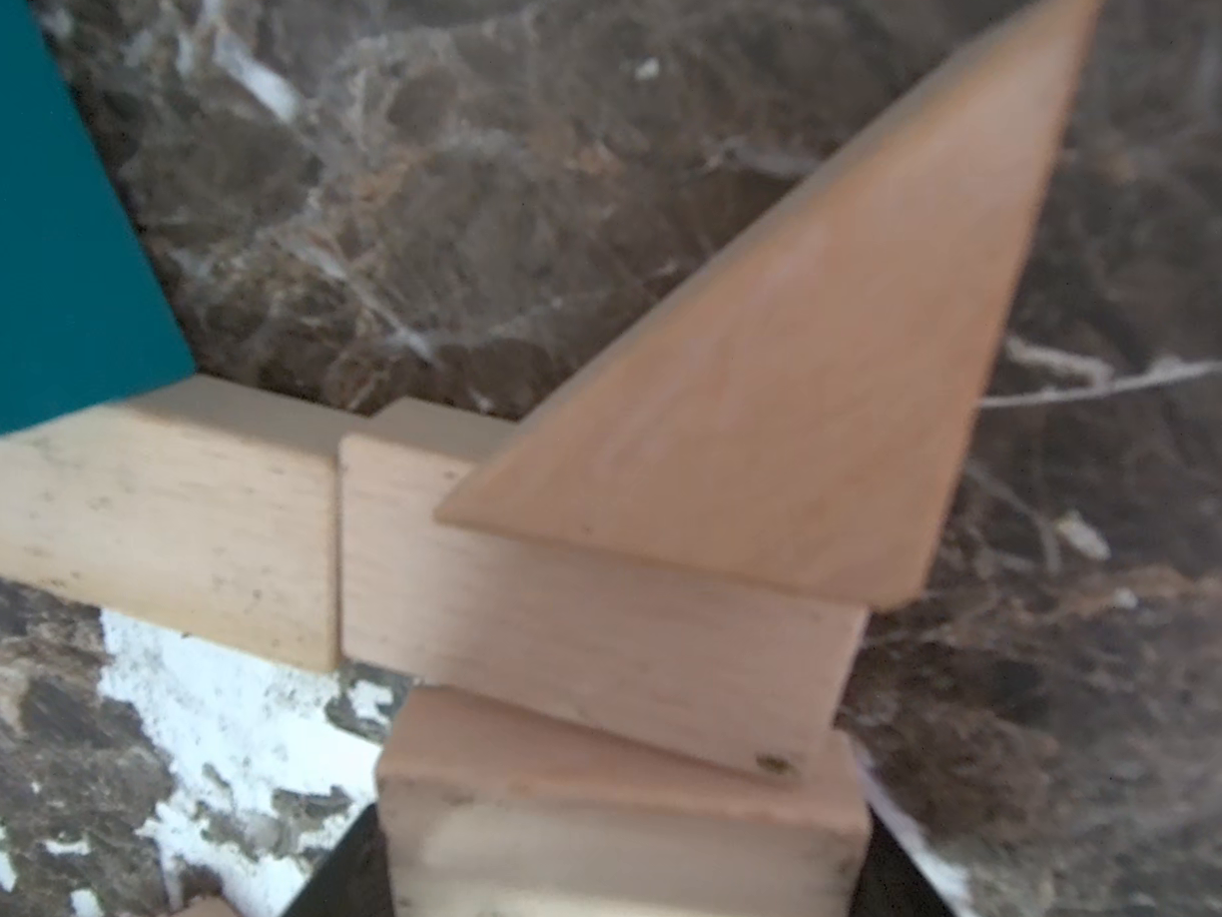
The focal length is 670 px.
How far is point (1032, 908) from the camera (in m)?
0.097
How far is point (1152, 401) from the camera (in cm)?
7.2
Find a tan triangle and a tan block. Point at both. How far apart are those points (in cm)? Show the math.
Tan triangle: pixel (778, 357), depth ≈ 4.8 cm
Tan block: pixel (624, 884), depth ≈ 8.3 cm
Difference in the image plane ≈ 5.7 cm
Depth difference = 8.3 - 4.8 = 3.5 cm
Straight-line distance = √(difference in the image plane² + depth difference²) = √(5.7² + 3.5²) = 6.7 cm
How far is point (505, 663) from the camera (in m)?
0.082
